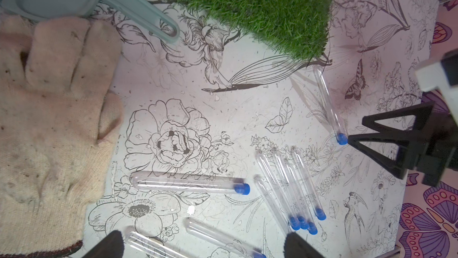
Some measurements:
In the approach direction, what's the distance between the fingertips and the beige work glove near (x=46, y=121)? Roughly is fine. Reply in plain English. 8cm ahead.
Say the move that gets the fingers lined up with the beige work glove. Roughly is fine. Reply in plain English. You'd go 14cm to the left and 4cm up.
